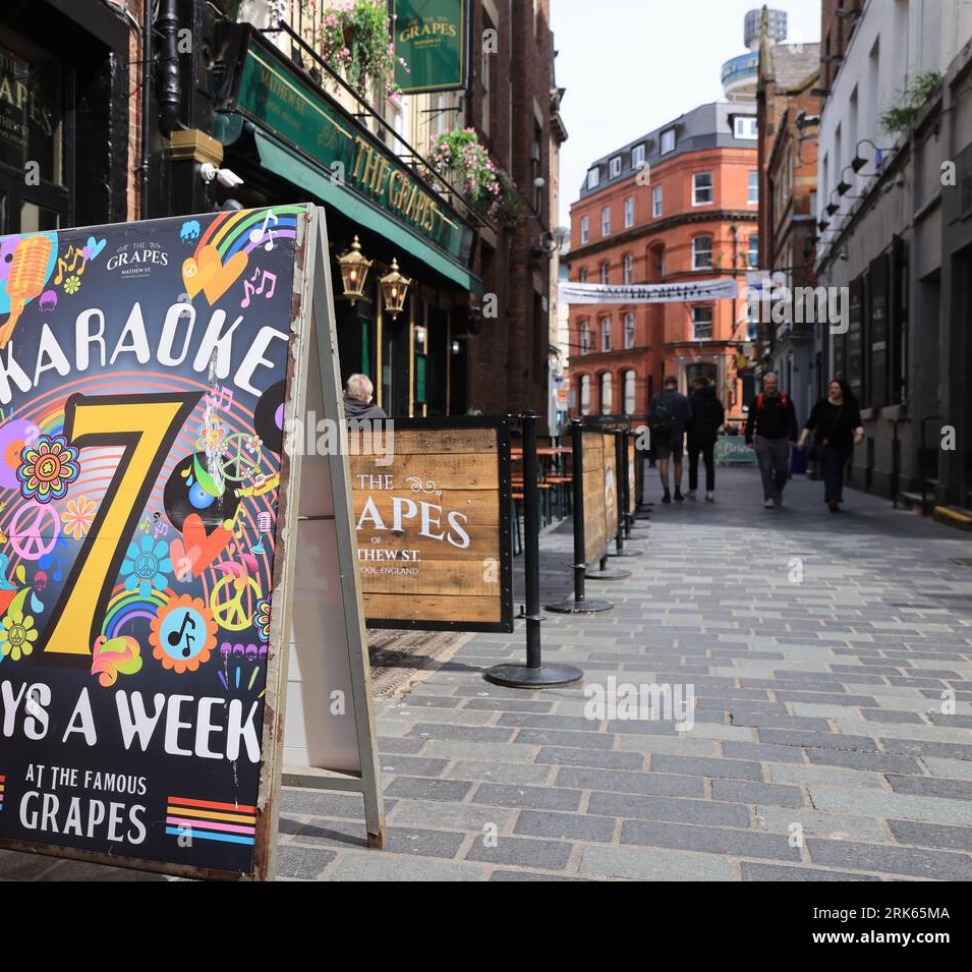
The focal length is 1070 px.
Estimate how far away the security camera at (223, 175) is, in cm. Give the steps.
Edges: (198, 170), (243, 183)
True size ≈ 35.1 cm
Size in pixels = √((243 − 198)² + (183 − 170)²) = 47 px
Distance = focal length × true size / size in pixels = 1070 × 35.1 / 47 = 799.1 cm
